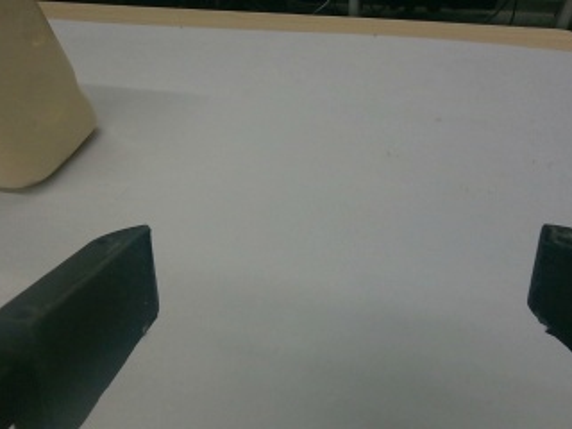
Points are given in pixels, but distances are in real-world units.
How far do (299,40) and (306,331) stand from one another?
282mm

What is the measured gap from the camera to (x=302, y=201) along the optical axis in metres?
0.219

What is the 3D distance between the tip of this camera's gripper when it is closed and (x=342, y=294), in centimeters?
7.3

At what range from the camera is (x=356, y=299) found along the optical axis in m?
0.175

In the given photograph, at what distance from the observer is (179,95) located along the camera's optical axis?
0.309 metres

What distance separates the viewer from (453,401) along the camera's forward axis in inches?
5.60

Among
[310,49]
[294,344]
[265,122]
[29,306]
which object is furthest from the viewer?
[310,49]

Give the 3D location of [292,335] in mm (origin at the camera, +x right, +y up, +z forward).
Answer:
(3, -52, 167)

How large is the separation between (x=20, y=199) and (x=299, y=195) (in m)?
0.171

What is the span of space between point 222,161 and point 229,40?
17.7cm

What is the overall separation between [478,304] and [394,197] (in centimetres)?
7.3

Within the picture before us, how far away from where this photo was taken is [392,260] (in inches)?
7.38

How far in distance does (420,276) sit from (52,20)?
1.596 feet

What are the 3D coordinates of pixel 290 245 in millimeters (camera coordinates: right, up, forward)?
(3, -16, 199)

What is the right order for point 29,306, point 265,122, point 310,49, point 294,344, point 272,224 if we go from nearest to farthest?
1. point 29,306
2. point 294,344
3. point 272,224
4. point 265,122
5. point 310,49

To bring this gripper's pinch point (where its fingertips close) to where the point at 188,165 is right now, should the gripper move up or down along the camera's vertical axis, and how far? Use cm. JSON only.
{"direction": "up", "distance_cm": 4.0}

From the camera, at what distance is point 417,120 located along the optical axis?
259mm

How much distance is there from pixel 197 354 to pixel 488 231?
0.152m

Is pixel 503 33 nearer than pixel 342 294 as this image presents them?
No

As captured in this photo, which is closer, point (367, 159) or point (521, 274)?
point (521, 274)

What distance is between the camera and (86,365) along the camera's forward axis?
7.0 centimetres

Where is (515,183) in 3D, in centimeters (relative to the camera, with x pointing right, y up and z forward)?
(13.1, 1.8, 21.3)

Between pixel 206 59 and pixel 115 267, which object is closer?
pixel 115 267

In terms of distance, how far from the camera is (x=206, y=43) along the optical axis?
0.368 metres

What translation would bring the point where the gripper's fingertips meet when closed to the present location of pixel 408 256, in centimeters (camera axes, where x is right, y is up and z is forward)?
(4.6, -1.2, 7.6)

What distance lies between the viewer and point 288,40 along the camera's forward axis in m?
0.357

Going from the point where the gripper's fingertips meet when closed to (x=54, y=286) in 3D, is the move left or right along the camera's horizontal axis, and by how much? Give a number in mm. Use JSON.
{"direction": "left", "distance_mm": 54}
